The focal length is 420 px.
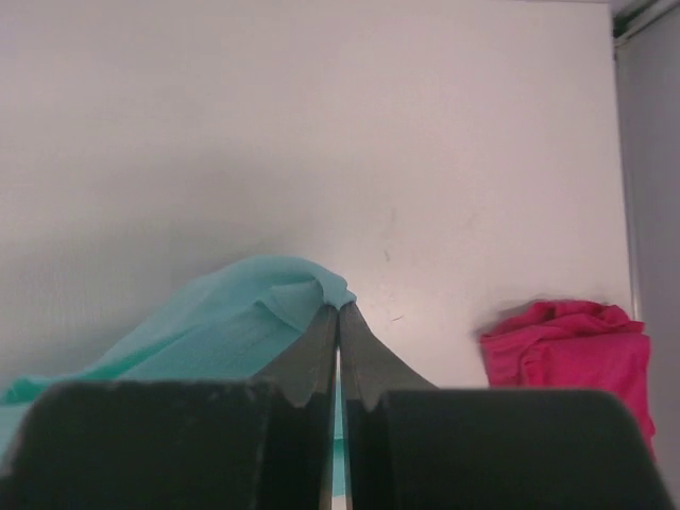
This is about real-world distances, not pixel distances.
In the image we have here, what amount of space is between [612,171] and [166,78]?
51.5 centimetres

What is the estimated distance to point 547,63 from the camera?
0.485m

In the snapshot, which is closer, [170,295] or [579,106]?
[170,295]

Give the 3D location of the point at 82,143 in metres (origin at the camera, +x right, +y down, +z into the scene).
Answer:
(-0.256, -0.115, 0.406)

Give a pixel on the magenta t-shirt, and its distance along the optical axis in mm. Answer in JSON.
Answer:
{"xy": [568, 345], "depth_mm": 423}

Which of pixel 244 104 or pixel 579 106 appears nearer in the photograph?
pixel 244 104

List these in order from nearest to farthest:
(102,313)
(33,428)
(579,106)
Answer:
(33,428)
(102,313)
(579,106)

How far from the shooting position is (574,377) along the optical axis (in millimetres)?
418

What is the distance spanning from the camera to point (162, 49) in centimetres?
42.1

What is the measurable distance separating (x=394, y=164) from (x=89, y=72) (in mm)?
324

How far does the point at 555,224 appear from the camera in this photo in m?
0.478

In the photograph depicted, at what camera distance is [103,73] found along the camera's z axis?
412 mm

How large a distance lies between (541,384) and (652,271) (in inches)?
9.55

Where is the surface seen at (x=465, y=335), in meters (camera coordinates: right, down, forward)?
(0.137, 0.082, 0.454)

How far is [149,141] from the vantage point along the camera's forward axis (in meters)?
0.415

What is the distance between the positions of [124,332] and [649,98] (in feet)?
2.191

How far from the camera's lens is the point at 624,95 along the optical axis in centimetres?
54.7

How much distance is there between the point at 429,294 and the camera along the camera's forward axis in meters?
0.450
